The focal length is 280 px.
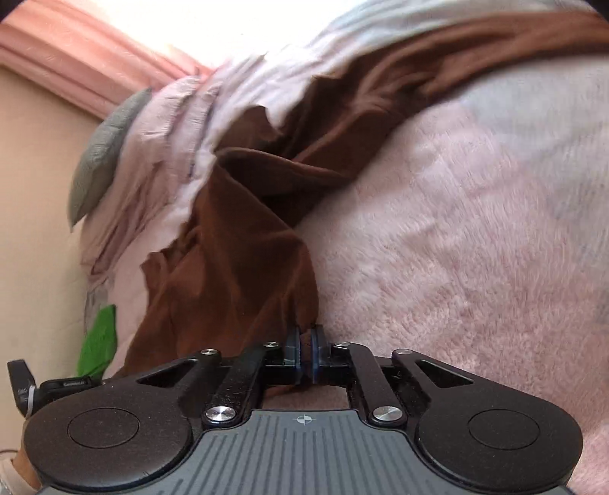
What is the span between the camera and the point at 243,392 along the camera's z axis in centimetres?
6.6

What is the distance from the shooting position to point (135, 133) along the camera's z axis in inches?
21.22

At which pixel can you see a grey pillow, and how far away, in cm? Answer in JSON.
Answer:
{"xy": [102, 152], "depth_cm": 55.8}

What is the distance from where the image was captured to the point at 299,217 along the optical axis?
0.224 m

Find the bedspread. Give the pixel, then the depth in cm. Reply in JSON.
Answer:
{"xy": [456, 247], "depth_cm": 12.3}

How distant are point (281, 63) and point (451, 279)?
0.562 meters

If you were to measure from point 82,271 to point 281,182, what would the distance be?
118.6 centimetres

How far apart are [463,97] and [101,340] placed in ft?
2.776

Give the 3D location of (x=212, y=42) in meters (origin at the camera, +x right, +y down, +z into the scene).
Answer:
(-0.519, -1.260, 1.173)

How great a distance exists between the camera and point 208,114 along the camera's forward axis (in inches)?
28.00

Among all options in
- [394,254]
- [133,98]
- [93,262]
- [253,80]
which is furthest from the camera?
[93,262]

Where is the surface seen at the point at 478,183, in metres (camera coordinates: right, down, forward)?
(0.090, -0.042, 0.123)

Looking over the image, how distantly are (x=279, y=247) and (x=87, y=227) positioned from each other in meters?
0.977

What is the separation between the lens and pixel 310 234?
211 mm

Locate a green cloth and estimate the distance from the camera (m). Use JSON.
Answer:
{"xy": [99, 342], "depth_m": 0.587}

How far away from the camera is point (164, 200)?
0.608m

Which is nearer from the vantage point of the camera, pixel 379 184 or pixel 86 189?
pixel 379 184

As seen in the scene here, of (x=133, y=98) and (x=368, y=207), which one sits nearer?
(x=368, y=207)

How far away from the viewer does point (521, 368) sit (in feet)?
0.281

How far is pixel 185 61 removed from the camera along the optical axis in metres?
1.233
